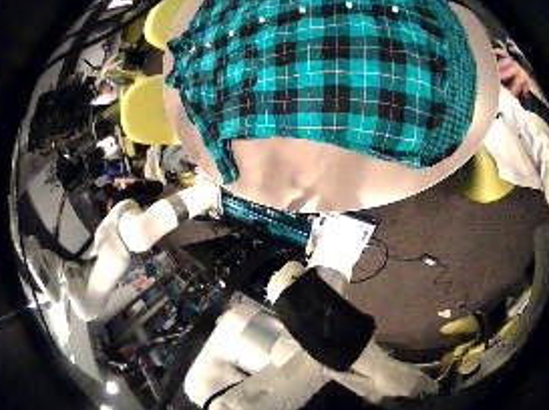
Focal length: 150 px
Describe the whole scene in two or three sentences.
A fisheye view looks down on a pale table with a teal, black and white plaid garment spread across it. White robot arms stand beside the table, and there are yellow chairs around it on a brownish floor. The background on the left is cluttered with dark equipment and other items.
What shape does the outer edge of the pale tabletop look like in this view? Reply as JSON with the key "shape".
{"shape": "rounded"}
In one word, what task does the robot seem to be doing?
Folding
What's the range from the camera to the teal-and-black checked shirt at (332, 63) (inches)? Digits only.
6.2
